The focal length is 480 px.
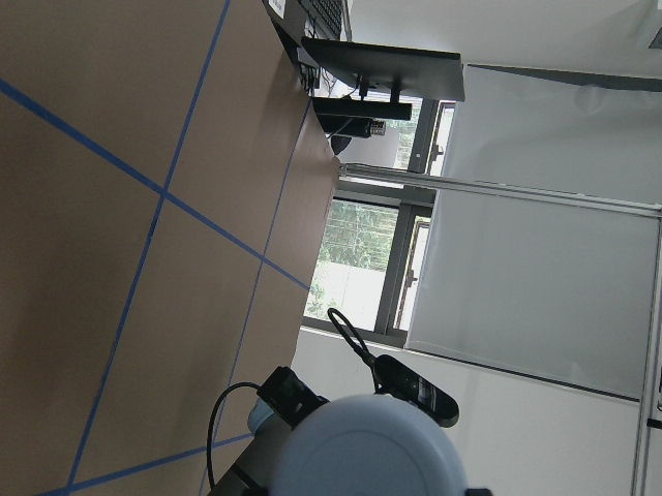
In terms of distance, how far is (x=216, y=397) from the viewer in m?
0.957

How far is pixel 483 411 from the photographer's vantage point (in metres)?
2.332

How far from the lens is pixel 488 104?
9.343 ft

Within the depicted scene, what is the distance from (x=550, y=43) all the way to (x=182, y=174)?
256.6 centimetres

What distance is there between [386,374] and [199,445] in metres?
0.630

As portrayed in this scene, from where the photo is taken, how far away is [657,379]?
3.821ft

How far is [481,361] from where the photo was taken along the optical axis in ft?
8.246

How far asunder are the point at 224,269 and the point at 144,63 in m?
0.404

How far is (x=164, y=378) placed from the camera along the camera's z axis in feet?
2.506

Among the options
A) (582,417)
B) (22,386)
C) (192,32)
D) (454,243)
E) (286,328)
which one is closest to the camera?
(22,386)

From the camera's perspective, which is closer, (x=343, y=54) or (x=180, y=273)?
(x=180, y=273)

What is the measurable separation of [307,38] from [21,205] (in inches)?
26.74

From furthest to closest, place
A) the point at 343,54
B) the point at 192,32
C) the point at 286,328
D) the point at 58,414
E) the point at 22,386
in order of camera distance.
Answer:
the point at 286,328 > the point at 343,54 > the point at 192,32 > the point at 58,414 > the point at 22,386

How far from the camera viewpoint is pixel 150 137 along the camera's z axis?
2.060 feet

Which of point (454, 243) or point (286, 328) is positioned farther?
point (454, 243)

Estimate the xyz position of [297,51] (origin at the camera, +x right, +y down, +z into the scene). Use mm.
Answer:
(-80, -471, 1135)

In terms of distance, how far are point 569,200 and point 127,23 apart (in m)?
1.186

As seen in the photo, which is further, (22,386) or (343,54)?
(343,54)

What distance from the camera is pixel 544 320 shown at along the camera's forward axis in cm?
249.9

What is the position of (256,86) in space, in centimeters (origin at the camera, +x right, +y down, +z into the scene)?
(-13.7, -30.0, 87.7)

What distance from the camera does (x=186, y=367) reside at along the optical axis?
0.826 m

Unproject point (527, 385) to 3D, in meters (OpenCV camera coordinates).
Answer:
(0.952, 0.662, 2.333)

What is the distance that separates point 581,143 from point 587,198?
166.3 cm
